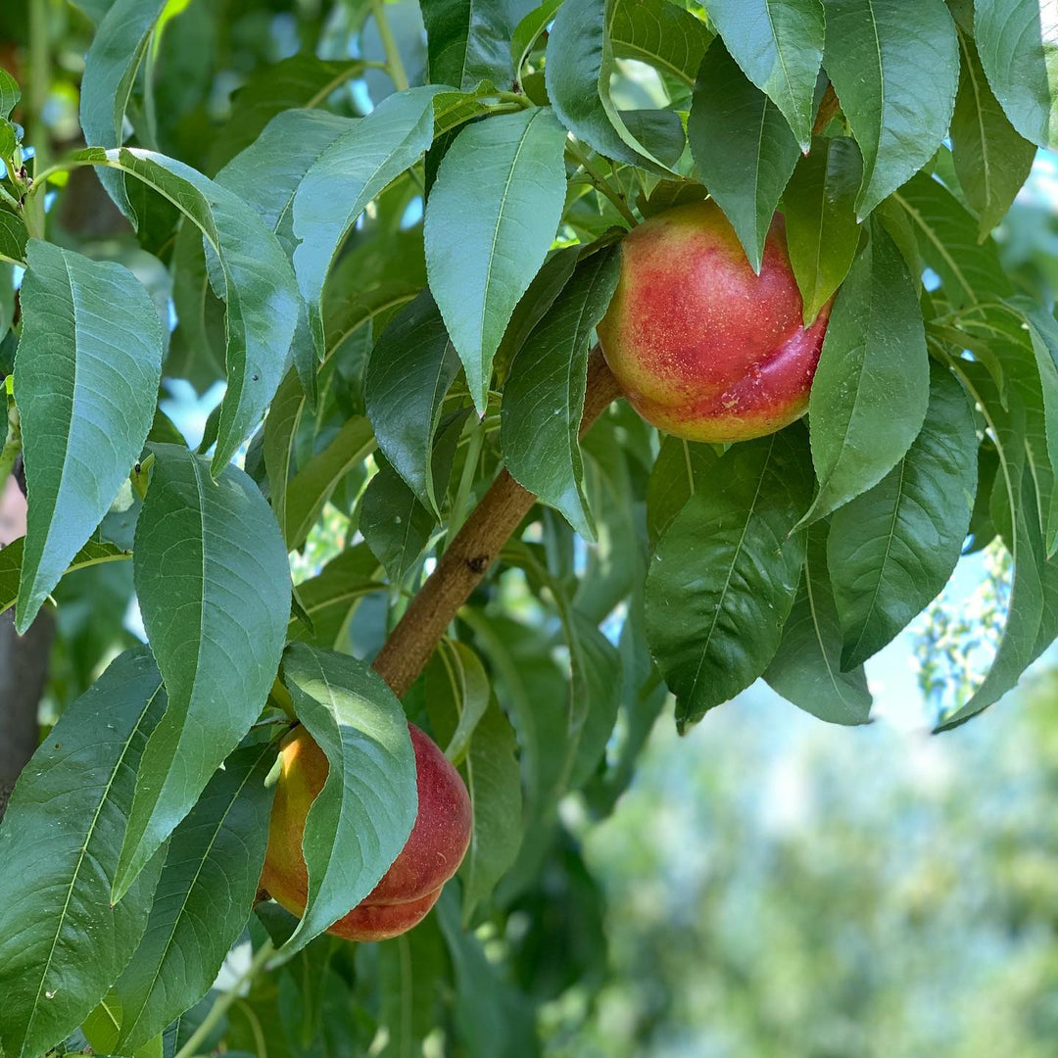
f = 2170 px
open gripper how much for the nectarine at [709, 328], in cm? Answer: 6.8 cm
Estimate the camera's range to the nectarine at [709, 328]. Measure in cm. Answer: 60.5 cm
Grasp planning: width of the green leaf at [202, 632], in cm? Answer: 3.5 cm
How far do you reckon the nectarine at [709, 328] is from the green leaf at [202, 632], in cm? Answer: 16.6 cm
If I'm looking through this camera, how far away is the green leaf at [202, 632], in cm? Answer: 55.0 cm
